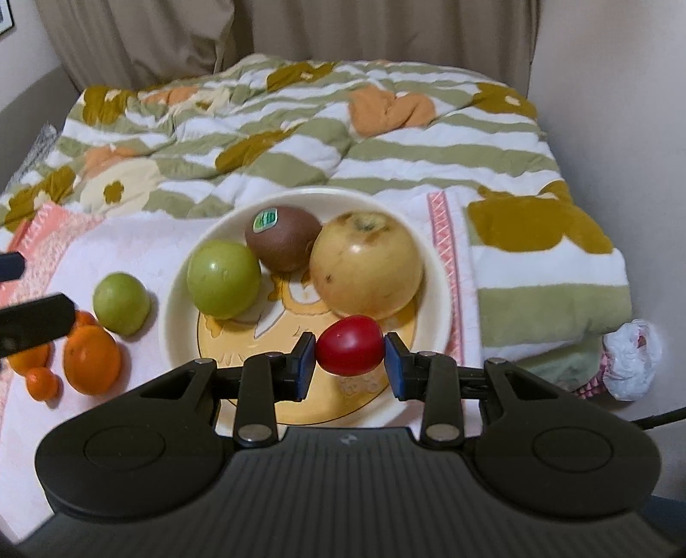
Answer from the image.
[request] From the camera's point of view, which is nearer: the spot at pixel (566, 198) or the spot at pixel (250, 319)?
[reply] spot at pixel (250, 319)
[request] Tell me the distance from the camera to the spot at pixel (580, 171). Use cm. Digits only.
[reply] 68.9
[request] Does the spot at pixel (112, 180) lie beyond 140 cm of the camera?
[reply] no
[request] Roughly how far is the spot at pixel (566, 198) from the spot at pixel (433, 165) in the actual scene, in cm? Digits only.
[reply] 27.4
[request] Need depth of the spot at pixel (433, 165) from the camera. Use cm. Digits only.
[reply] 61.1
